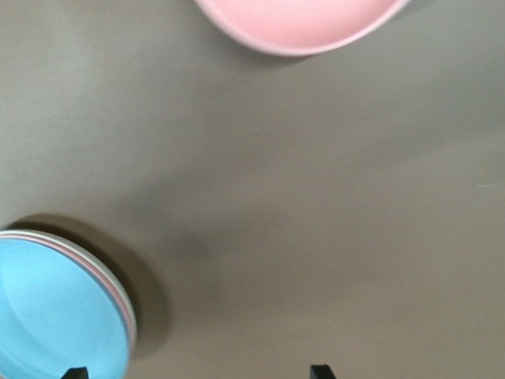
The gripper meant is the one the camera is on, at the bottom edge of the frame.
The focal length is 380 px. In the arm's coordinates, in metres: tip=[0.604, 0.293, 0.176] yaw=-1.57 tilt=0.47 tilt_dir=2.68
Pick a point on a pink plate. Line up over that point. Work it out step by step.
Pink plate: at (289, 28)
Spot straight below the gripper: (258, 200)
Error right in the image ≈ 0.019 m
Error up in the image ≈ 0.128 m
Image right, in the arm's axes = (cos(yaw), sin(yaw)) = (cos(-1.57), sin(-1.57)) = (0.001, -1.000)
Image up, in the arm's axes = (-sin(yaw), cos(yaw)) = (1.000, 0.001)
Move = error right × image right + error up × image up = 0.019 × (0.001, -1.000) + 0.128 × (1.000, 0.001) = (0.128, -0.019) m
Goal = tip + move = (0.604, 0.293) + (0.128, -0.019) = (0.732, 0.274) m
Length of the move = √(0.128² + (-0.019)²) = 0.129 m
Lined up before the move (within 0.02 m)? 0.129 ≥ 0.02, so no
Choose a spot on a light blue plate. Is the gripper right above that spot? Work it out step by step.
Light blue plate: at (36, 314)
Spot straight below the gripper: (258, 200)
Error right in the image ≈ -0.236 m
Error up in the image ≈ -0.147 m
Image right, in the arm's axes = (cos(yaw), sin(yaw)) = (cos(-1.57), sin(-1.57)) = (0.001, -1.000)
Image up, in the arm's axes = (-sin(yaw), cos(yaw)) = (1.000, 0.001)
Move = error right × image right + error up × image up = -0.236 × (0.001, -1.000) + (-0.147) × (1.000, 0.001) = (-0.147, 0.236) m
Goal = tip + move = (0.604, 0.293) + (-0.147, 0.236) = (0.457, 0.529) m
Length of the move = √((-0.147)² + 0.236²) = 0.278 m
Lined up (within 0.02 m)? 0.278 ≥ 0.02, so no
